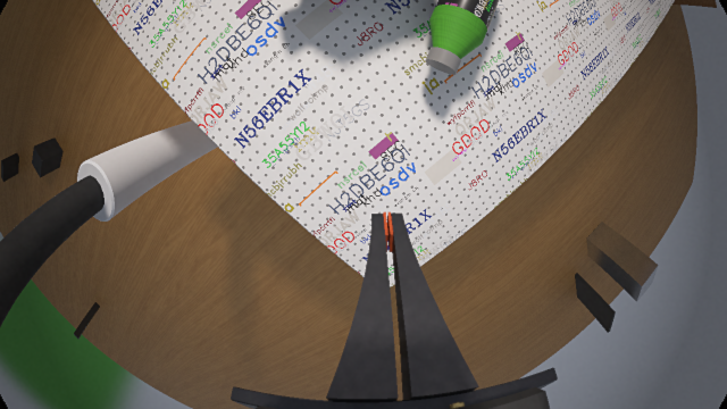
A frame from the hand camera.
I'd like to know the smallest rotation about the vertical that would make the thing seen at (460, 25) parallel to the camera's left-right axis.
68°.
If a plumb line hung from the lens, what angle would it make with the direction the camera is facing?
26°.
